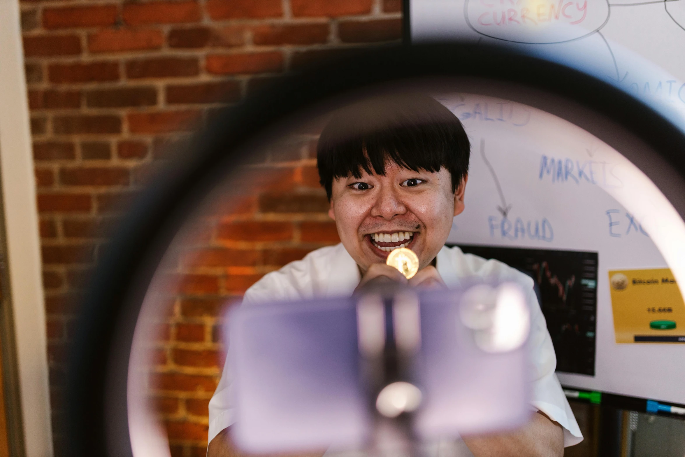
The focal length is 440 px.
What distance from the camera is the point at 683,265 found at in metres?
0.33

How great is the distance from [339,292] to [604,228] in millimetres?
506

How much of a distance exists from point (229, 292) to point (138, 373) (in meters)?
0.75

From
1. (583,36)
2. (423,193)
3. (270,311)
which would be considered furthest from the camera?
(583,36)

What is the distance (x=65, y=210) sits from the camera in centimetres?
109

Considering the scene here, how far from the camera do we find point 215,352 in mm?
1102

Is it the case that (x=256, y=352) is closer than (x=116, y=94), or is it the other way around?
(x=256, y=352)

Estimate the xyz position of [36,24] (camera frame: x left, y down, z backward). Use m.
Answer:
(0.71, -0.47, -1.02)

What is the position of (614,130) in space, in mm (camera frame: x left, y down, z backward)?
(-184, -66, -299)

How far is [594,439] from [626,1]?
0.86 meters

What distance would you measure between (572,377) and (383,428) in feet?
2.38

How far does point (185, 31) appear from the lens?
97 centimetres

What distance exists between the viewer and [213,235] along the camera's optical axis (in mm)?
1043

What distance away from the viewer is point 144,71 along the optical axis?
1.00 m

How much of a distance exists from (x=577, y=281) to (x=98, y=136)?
1099mm

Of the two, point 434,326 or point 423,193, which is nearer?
point 434,326

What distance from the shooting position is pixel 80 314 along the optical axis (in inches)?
12.1

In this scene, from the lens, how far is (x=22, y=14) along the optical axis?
1025mm

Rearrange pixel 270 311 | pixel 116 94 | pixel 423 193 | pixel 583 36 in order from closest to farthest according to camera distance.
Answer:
pixel 270 311 → pixel 423 193 → pixel 583 36 → pixel 116 94

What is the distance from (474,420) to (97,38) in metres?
1.11

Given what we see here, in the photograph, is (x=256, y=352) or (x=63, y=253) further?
(x=63, y=253)

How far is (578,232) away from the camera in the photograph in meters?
0.84

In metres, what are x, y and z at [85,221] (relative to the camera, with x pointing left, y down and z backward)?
(0.63, -0.02, -1.09)
